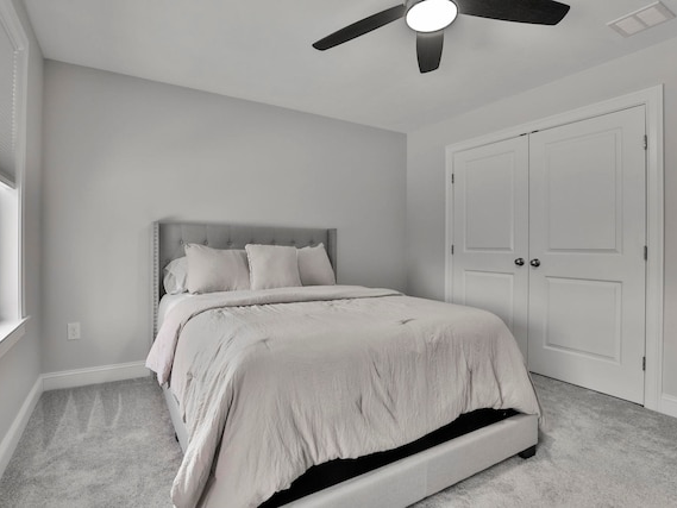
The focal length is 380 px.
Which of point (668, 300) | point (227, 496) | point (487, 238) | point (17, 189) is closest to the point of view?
point (227, 496)

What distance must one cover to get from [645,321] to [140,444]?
2999mm

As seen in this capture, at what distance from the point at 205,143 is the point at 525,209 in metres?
2.64

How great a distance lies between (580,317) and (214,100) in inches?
128

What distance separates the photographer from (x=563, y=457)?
1757 millimetres

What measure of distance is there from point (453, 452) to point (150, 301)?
235 centimetres

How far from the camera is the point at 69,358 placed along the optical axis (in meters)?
2.61

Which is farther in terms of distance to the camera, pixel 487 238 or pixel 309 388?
pixel 487 238

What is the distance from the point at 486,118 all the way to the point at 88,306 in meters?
3.51

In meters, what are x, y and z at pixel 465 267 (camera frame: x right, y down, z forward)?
(1.20, 0.12, 3.54)

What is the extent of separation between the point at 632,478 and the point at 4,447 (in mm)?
2690

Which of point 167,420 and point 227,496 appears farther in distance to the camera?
point 167,420

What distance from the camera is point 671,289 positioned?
226cm

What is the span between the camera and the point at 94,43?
2354mm

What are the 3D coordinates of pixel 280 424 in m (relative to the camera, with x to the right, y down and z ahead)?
(-0.18, 0.53, 1.18)

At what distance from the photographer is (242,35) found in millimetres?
2254

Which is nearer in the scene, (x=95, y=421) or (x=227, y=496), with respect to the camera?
(x=227, y=496)

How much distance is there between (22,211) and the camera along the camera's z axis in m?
1.97

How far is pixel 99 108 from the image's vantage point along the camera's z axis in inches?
105

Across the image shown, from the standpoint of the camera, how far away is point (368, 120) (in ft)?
12.4

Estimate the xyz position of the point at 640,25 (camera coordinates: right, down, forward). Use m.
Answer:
(1.71, -1.29, 2.12)

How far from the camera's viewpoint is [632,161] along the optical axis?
2.43 metres

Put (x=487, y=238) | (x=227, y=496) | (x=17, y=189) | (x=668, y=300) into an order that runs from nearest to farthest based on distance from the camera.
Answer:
(x=227, y=496) < (x=17, y=189) < (x=668, y=300) < (x=487, y=238)
